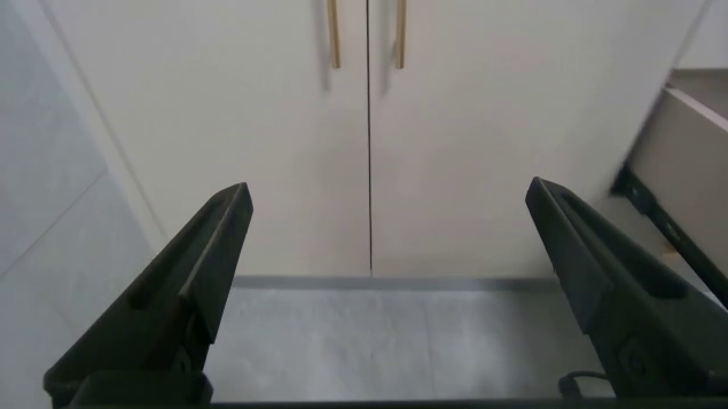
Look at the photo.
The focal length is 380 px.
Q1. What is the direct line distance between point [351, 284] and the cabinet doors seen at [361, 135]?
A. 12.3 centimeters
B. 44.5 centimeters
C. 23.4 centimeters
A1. B. 44.5 centimeters

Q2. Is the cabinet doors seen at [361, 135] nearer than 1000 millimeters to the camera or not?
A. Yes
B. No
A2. A. Yes

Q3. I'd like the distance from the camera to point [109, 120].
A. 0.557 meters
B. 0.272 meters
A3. A. 0.557 meters

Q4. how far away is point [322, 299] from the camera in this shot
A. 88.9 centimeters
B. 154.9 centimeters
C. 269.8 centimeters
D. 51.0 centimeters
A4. A. 88.9 centimeters

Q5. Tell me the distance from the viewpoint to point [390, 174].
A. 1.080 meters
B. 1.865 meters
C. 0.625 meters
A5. C. 0.625 meters

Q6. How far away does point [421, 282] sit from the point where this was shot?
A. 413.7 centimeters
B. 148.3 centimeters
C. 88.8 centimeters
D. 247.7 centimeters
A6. C. 88.8 centimeters

